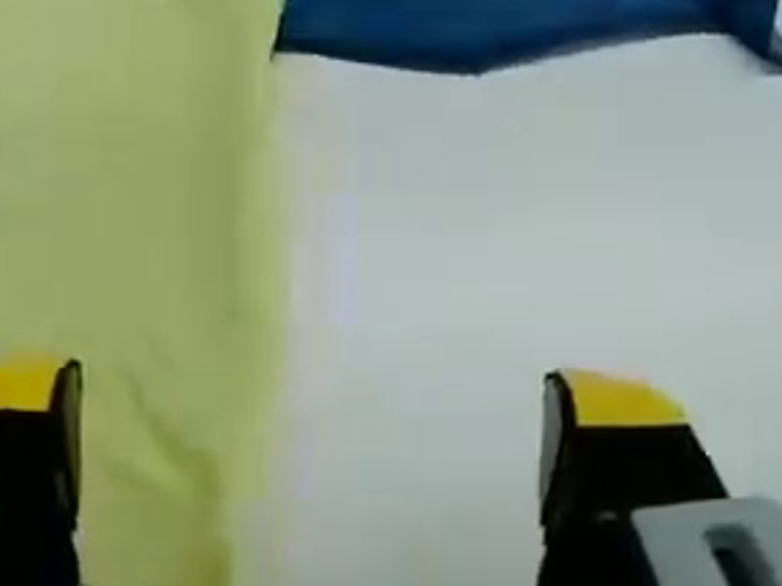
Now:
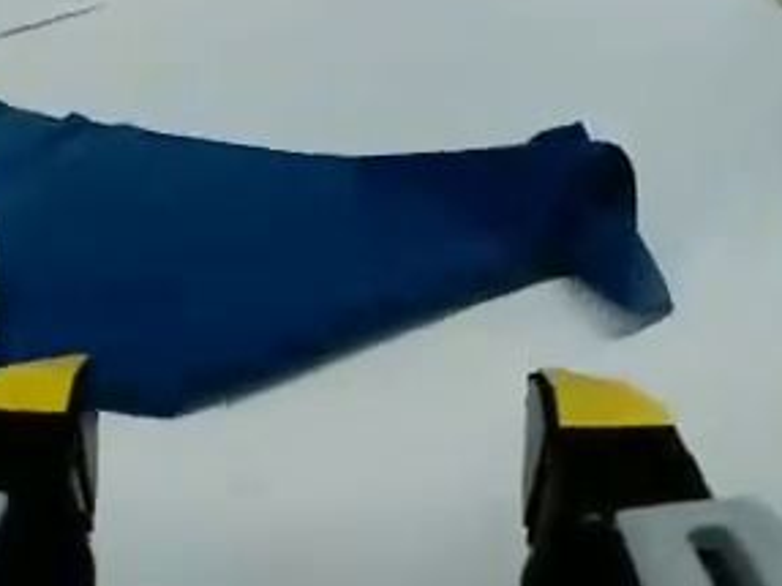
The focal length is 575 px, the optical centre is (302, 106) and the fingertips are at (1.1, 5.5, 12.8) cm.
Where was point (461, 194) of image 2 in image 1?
out of view
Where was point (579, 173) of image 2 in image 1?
out of view
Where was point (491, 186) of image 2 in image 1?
out of view
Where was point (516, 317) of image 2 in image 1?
[685, 52]
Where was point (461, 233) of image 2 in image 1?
out of view
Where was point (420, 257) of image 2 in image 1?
[631, 0]
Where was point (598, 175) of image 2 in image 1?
out of view
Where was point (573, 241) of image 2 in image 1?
[731, 10]
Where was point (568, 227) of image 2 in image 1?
[728, 0]
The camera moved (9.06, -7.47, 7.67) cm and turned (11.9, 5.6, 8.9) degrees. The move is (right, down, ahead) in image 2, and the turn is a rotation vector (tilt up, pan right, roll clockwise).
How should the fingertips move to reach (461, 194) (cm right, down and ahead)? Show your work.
Match in image 1: out of view, so can't triangulate
Estimated depth ≈ 20.6 cm
Right of the camera ≈ 5.9 cm
Down from the camera ≈ 3.3 cm
From the fingertips = (right, down, depth) − fingertips = (5.9, 3.3, 20.6) − (1.1, 5.5, 12.8) = (4.8, -2.2, 7.8) cm
Between the fingers? no
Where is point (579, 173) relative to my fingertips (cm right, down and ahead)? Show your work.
Match in image 1: out of view, so can't triangulate
Estimated depth ≈ 17.3 cm
Right of the camera ≈ 9.1 cm
Down from the camera ≈ 2.2 cm
From the fingertips = (right, down, depth) − fingertips = (9.1, 2.2, 17.3) − (1.1, 5.5, 12.8) = (8.0, -3.3, 4.5) cm
Between the fingers? no
